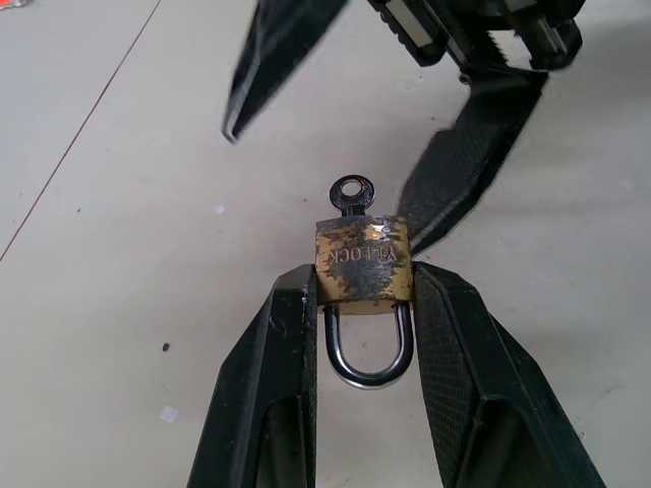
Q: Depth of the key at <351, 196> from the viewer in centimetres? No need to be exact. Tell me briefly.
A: 11 cm, roughly.
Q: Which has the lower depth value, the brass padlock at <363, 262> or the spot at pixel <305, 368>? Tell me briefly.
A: I'd say the spot at pixel <305, 368>.
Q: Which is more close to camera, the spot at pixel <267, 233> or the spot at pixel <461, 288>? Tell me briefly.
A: The spot at pixel <461, 288> is nearer.
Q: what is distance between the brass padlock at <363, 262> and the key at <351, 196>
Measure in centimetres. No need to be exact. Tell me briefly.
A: Somewhere around 2 cm.
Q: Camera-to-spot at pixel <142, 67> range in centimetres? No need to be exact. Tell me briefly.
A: Roughly 27 cm from the viewpoint.
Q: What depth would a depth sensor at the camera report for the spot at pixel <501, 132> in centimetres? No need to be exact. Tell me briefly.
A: Maybe 12 cm.
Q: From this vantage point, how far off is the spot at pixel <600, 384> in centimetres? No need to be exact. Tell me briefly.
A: 13 cm or so.
